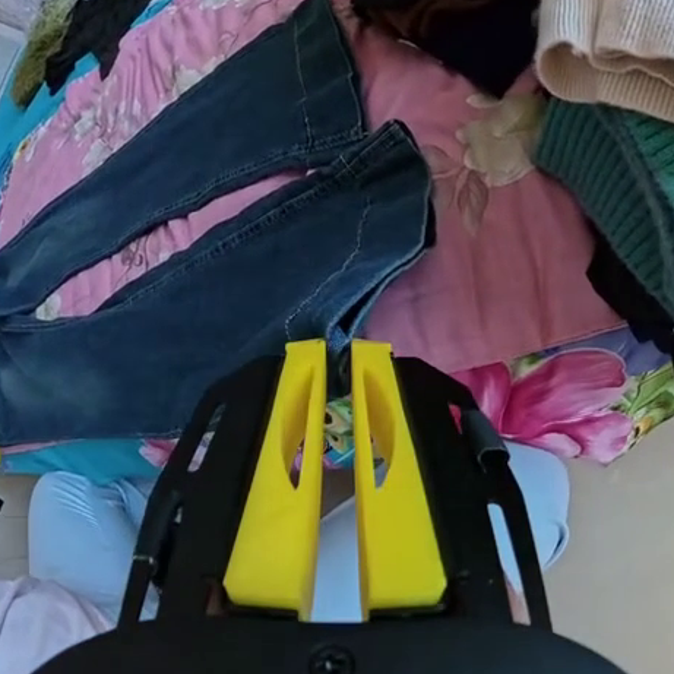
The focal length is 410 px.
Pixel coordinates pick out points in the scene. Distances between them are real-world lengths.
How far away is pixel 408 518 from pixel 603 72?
201 millimetres

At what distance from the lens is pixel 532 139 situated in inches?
10.90

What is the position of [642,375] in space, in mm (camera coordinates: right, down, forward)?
(235, 28, 265)

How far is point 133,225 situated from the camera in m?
0.516

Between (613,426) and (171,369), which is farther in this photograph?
(171,369)

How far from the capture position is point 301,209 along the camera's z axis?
370mm

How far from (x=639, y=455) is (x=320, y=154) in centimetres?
79.2

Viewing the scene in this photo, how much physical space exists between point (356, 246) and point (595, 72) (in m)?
0.222

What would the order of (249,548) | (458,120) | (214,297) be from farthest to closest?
1. (214,297)
2. (458,120)
3. (249,548)

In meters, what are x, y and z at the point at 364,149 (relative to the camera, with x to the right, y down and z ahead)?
(0.023, -0.156, 0.323)

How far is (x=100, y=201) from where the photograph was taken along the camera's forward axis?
1.932 feet

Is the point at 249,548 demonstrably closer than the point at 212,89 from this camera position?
Yes

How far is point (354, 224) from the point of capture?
0.340 metres

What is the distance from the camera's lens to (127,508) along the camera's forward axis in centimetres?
67.3

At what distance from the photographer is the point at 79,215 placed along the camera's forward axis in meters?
0.614

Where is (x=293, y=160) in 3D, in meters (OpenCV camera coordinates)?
(-0.042, -0.168, 0.371)

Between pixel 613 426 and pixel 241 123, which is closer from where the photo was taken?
pixel 613 426

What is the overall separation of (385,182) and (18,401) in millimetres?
729

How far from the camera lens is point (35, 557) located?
478 mm

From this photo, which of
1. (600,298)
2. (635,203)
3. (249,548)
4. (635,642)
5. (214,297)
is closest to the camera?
(249,548)

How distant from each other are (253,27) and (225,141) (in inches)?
8.13

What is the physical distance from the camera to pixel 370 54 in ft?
1.218

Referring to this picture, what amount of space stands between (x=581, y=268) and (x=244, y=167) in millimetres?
331
